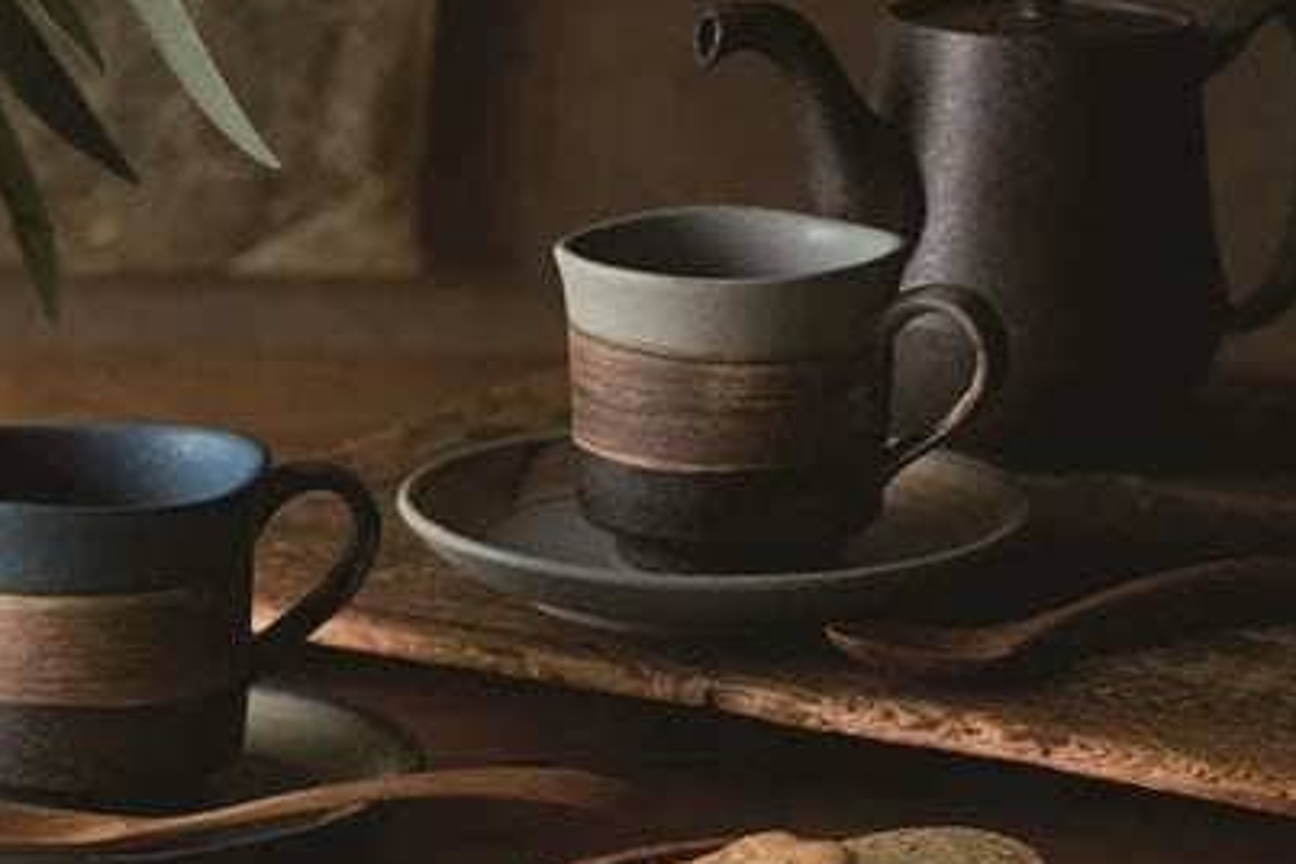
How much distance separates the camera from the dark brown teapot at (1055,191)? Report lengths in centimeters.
It's 122.9 cm away.
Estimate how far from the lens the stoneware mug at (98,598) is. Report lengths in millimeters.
The depth is 959 mm.
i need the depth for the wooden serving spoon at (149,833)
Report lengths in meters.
Roughly 0.957 m.
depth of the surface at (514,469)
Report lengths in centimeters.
Its depth is about 119.4 cm.
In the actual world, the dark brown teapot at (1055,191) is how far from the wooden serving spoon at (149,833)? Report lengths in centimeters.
Somewhere around 38.6 cm.
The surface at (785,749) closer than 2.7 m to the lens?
yes
